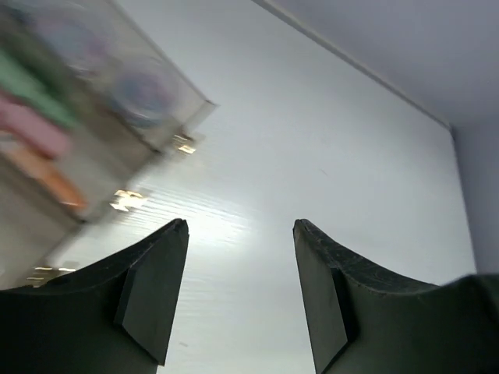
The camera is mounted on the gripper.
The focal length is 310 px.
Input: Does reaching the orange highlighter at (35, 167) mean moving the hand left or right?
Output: left
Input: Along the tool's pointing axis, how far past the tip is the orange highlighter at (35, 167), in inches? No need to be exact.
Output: 3 inches
